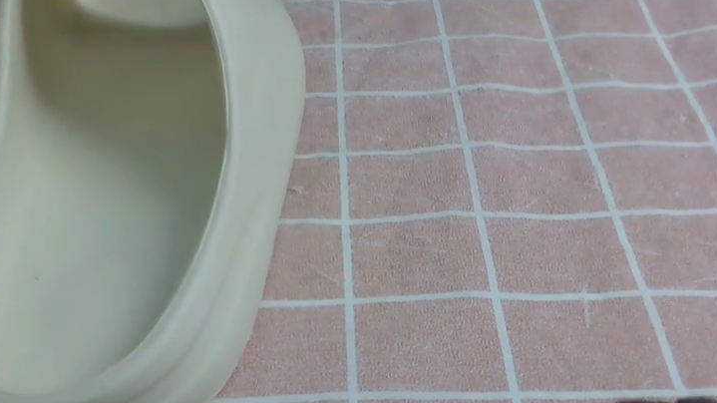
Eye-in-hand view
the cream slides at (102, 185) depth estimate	0.32 m
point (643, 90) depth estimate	0.39 m
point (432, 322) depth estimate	0.29 m
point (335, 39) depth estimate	0.43 m
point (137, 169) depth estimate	0.33 m
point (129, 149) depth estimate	0.34 m
